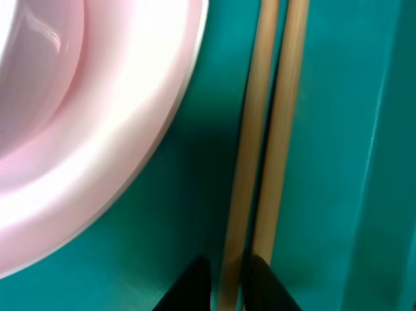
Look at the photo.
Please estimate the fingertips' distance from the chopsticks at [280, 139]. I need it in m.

0.046 meters

